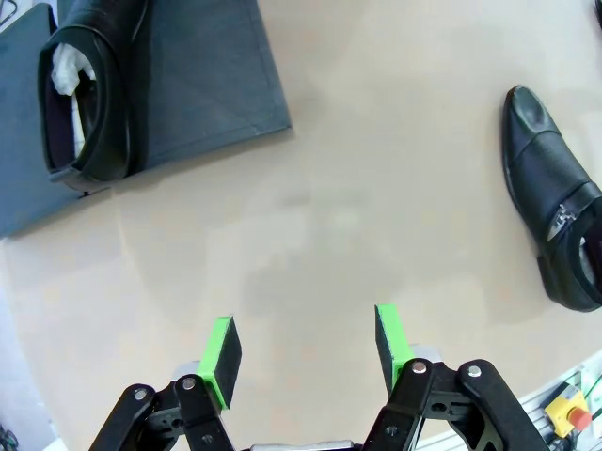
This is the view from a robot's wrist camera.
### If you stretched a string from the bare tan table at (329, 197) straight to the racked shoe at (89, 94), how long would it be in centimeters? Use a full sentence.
From the bare tan table at (329, 197) to the racked shoe at (89, 94) it is 26.1 centimeters.

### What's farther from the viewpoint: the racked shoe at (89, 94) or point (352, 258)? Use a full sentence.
Of the pair the racked shoe at (89, 94) and point (352, 258), the one farther out is point (352, 258).

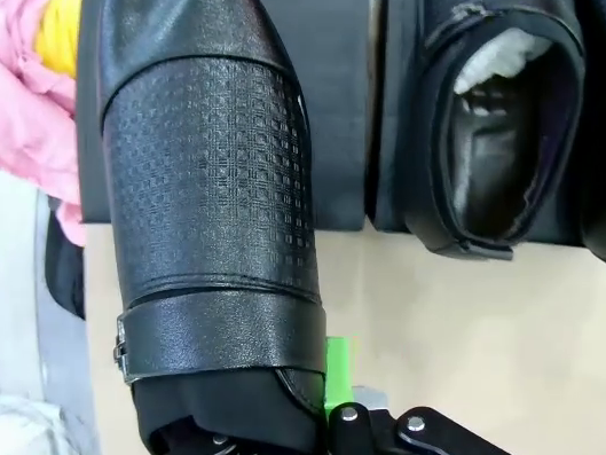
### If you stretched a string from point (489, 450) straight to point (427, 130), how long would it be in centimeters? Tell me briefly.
From point (489, 450) to point (427, 130) it is 14.7 centimeters.

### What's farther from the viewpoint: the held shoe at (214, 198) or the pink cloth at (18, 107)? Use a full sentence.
Of the pair the held shoe at (214, 198) and the pink cloth at (18, 107), the one farther out is the pink cloth.

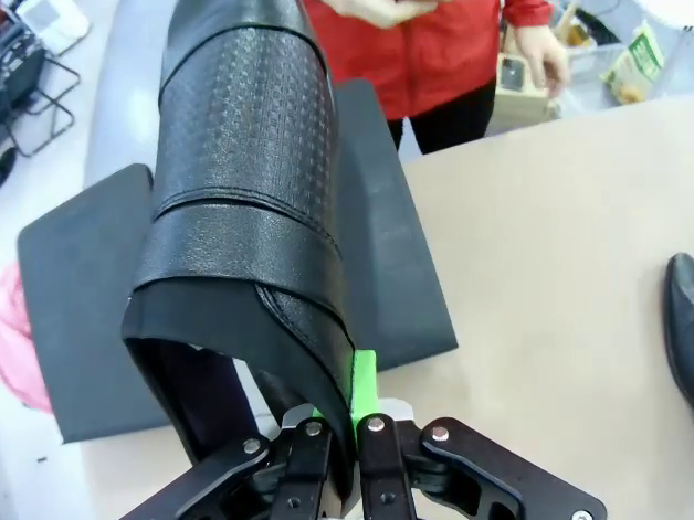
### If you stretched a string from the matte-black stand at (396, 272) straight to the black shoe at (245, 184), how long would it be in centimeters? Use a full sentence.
From the matte-black stand at (396, 272) to the black shoe at (245, 184) it is 23.1 centimeters.

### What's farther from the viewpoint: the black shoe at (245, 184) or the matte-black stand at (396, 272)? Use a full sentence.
Of the pair the black shoe at (245, 184) and the matte-black stand at (396, 272), the one farther out is the matte-black stand.

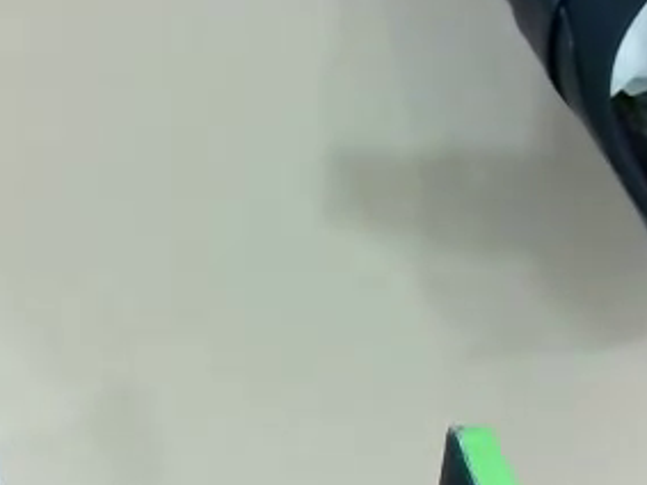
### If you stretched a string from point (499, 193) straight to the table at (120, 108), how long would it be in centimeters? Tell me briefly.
From point (499, 193) to the table at (120, 108) it is 15.4 centimeters.

